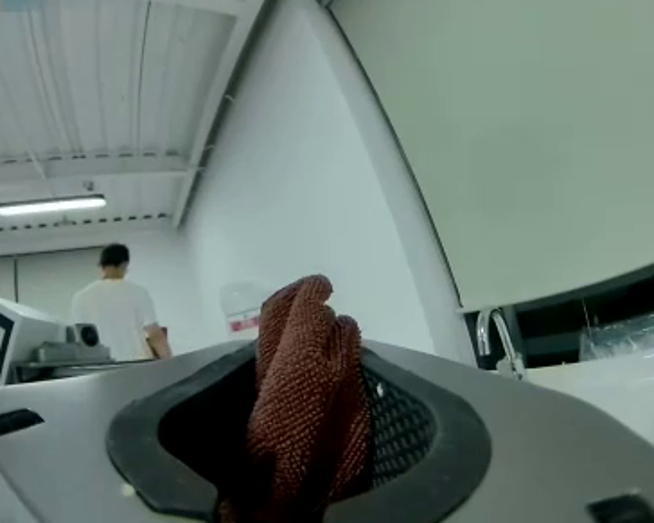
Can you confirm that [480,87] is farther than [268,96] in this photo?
No

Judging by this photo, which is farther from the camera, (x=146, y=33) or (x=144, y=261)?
(x=144, y=261)

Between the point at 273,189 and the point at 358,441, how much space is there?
146.9cm

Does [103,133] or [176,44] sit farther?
[103,133]

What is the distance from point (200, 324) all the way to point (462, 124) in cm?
392.2

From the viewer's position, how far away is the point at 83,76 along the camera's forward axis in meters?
1.11

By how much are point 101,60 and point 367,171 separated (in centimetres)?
183.3

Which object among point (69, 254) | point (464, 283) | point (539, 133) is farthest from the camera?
point (69, 254)

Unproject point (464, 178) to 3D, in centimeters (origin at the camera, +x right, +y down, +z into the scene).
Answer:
(44.8, -25.0, 81.0)

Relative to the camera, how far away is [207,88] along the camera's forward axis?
168.8cm

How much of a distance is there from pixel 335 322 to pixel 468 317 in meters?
1.00

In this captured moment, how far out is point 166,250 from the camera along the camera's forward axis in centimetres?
361.2

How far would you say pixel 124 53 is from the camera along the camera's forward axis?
1.10m

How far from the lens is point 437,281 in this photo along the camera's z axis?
916 mm

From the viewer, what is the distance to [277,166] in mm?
1378

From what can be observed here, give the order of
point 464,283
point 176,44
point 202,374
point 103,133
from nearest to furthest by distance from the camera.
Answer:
point 202,374, point 464,283, point 176,44, point 103,133

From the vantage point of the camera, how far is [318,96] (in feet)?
3.33

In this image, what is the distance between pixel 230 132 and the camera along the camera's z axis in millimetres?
1793

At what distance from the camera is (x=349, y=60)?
998 mm

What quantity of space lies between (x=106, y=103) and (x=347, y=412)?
2.44 m

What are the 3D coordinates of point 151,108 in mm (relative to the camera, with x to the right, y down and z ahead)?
(-1394, -1179, 1670)

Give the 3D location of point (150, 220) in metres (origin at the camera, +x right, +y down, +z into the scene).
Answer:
(-2.654, -0.543, 3.555)

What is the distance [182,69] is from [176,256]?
9.405 ft
